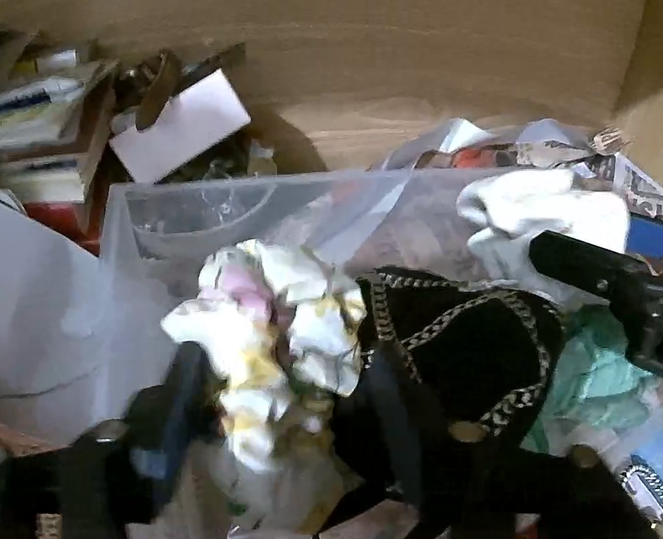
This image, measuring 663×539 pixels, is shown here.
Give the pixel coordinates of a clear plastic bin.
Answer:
[127, 243]

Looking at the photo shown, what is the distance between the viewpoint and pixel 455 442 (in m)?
0.080

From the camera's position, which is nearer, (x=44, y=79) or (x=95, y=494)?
(x=95, y=494)

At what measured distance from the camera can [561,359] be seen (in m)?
0.152

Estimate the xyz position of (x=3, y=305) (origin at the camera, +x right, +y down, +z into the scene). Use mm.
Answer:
(-141, 18, 139)

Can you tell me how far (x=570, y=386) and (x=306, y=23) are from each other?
0.259m

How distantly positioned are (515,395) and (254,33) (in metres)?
0.250

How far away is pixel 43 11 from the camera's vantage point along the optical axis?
17.1cm

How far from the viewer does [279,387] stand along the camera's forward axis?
0.105 metres

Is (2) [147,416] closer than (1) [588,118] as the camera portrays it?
Yes

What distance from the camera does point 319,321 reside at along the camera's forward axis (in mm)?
115

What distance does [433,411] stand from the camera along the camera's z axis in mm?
90

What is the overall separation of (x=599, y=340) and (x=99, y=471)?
18.1 centimetres

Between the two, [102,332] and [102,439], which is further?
[102,332]

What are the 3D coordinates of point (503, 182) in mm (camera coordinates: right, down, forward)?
(90, -43, 199)

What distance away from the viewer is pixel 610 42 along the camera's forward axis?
0.311m

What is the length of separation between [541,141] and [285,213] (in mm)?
318

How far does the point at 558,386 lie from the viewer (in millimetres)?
152
